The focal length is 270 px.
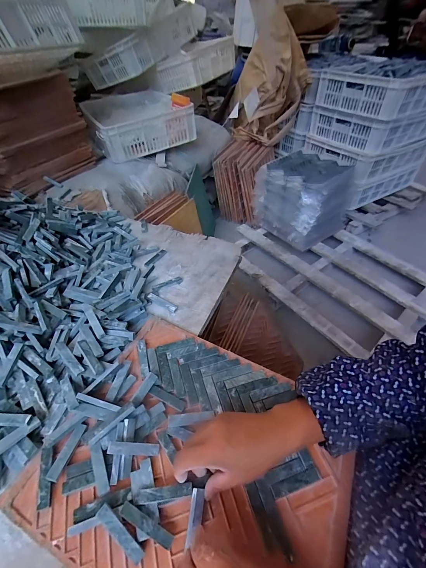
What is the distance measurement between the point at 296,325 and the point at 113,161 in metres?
0.932

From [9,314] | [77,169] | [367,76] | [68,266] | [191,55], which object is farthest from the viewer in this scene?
[191,55]

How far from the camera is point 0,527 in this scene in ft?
0.972

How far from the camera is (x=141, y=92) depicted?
1338 millimetres

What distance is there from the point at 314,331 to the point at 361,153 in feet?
3.182

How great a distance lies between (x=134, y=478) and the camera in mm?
321

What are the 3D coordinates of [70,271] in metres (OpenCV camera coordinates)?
(-0.285, -0.026, 0.543)

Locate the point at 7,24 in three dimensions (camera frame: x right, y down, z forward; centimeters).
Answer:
(-52.2, -66.1, 69.0)

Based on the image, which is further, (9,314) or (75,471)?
(9,314)

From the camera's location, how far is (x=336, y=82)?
51.17 inches

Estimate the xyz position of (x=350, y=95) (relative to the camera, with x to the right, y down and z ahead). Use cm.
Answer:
(63.4, -86.8, 124.8)

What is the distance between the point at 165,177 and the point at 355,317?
927 millimetres

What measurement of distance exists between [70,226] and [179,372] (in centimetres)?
42.8

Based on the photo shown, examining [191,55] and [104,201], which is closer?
[104,201]

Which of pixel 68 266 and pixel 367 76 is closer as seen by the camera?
pixel 68 266

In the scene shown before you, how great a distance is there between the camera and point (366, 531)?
0.272 m

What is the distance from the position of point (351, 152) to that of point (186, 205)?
37.23 inches

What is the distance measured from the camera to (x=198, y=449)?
291 mm

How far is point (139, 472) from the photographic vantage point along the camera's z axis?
1.069 ft

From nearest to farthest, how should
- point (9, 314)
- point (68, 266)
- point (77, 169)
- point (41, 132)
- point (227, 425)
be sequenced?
point (227, 425)
point (9, 314)
point (68, 266)
point (41, 132)
point (77, 169)

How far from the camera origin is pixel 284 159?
4.138 ft

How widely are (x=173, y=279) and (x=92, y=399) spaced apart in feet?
0.864

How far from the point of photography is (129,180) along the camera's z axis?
40.82 inches
